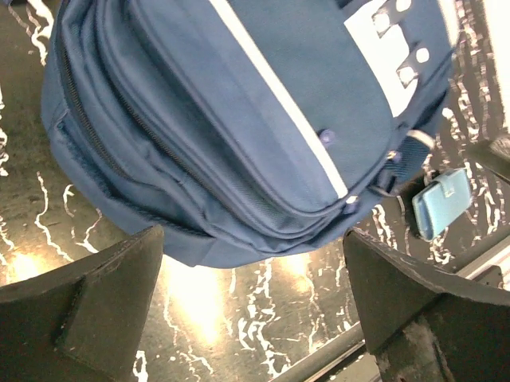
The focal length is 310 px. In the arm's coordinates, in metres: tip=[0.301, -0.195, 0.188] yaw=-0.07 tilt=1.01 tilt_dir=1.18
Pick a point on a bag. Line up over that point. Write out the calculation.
Bag: pixel (247, 126)
Spot straight below the gripper: (198, 226)
Offset right in the picture ≈ 0.025 m
Offset up in the picture ≈ 0.072 m
Picture right, in the arm's axes = (cos(yaw), sin(yaw)) = (cos(-0.07), sin(-0.07)) = (0.998, -0.070)
Picture up, in the arm's axes = (-sin(yaw), cos(yaw)) = (0.070, 0.998)
Move = offset right × picture right + offset up × picture up = 0.025 × (0.998, -0.070) + 0.072 × (0.070, 0.998) = (0.030, 0.070) m
Target = tip + move = (0.301, -0.195) + (0.030, 0.070) = (0.331, -0.125) m
Length of the move = √(0.030² + 0.070²) = 0.076 m
Lined up before moving (within 0.02 m)? 0.076 ≥ 0.02, so no
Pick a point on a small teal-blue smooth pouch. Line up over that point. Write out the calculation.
Small teal-blue smooth pouch: pixel (445, 199)
Spot straight below the gripper: (198, 226)
Offset right in the picture ≈ 0.391 m
Offset up in the picture ≈ 0.035 m
Picture right, in the arm's axes = (cos(yaw), sin(yaw)) = (cos(-0.07), sin(-0.07)) = (0.998, -0.070)
Picture up, in the arm's axes = (-sin(yaw), cos(yaw)) = (0.070, 0.998)
Move = offset right × picture right + offset up × picture up = 0.391 × (0.998, -0.070) + 0.035 × (0.070, 0.998) = (0.393, 0.008) m
Target = tip + move = (0.301, -0.195) + (0.393, 0.008) = (0.694, -0.187) m
Length of the move = √(0.393² + 0.008²) = 0.393 m
Lined up before moving (within 0.02 m)? 0.393 ≥ 0.02, so no
